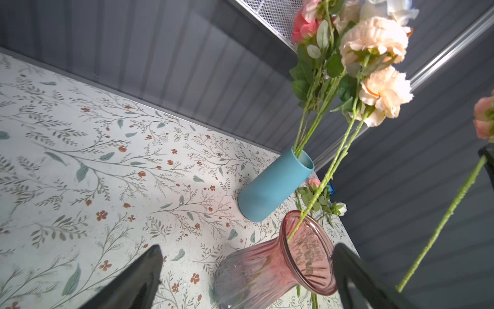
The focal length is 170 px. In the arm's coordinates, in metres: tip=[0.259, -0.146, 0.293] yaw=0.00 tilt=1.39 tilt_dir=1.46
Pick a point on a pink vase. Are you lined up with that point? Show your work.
Pink vase: at (261, 271)
Spot straight below the gripper: below the picture
Error right in the picture ≈ 0.119 m
Error up in the picture ≈ 0.057 m
Picture right, in the arm's axes = (cos(yaw), sin(yaw)) = (cos(0.00), sin(0.00)) = (1.000, 0.000)
Picture up, in the arm's axes = (-sin(yaw), cos(yaw)) = (0.000, 1.000)
Move = error right × picture right + error up × picture up = 0.119 × (1.000, 0.000) + 0.057 × (0.000, 1.000) = (0.119, 0.057) m
Goal = tip + move = (0.259, -0.146) + (0.119, 0.057) = (0.378, -0.089) m
Distance to move = √(0.119² + 0.057²) = 0.132 m
Lined up (within 0.02 m)? 0.132 ≥ 0.02, so no
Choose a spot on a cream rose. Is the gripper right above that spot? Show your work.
Cream rose: at (385, 91)
Spot straight below the gripper: below the picture
Error right in the picture ≈ 0.141 m
Error up in the picture ≈ 0.179 m
Picture right, in the arm's axes = (cos(yaw), sin(yaw)) = (cos(0.00), sin(0.00)) = (1.000, 0.000)
Picture up, in the arm's axes = (-sin(yaw), cos(yaw)) = (0.000, 1.000)
Move = error right × picture right + error up × picture up = 0.141 × (1.000, 0.000) + 0.179 × (0.000, 1.000) = (0.141, 0.179) m
Goal = tip + move = (0.259, -0.146) + (0.141, 0.179) = (0.400, 0.033) m
Distance to move = √(0.141² + 0.179²) = 0.228 m
Lined up (within 0.02 m)? 0.228 ≥ 0.02, so no
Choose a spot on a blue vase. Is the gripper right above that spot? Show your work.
Blue vase: at (266, 192)
Spot straight below the gripper: below the picture
Error right in the picture ≈ 0.163 m
Error up in the picture ≈ 0.231 m
Picture right, in the arm's axes = (cos(yaw), sin(yaw)) = (cos(0.00), sin(0.00)) = (1.000, 0.000)
Picture up, in the arm's axes = (-sin(yaw), cos(yaw)) = (0.000, 1.000)
Move = error right × picture right + error up × picture up = 0.163 × (1.000, 0.000) + 0.231 × (0.000, 1.000) = (0.163, 0.231) m
Goal = tip + move = (0.259, -0.146) + (0.163, 0.231) = (0.422, 0.085) m
Distance to move = √(0.163² + 0.231²) = 0.283 m
Lined up (within 0.02 m)? 0.283 ≥ 0.02, so no
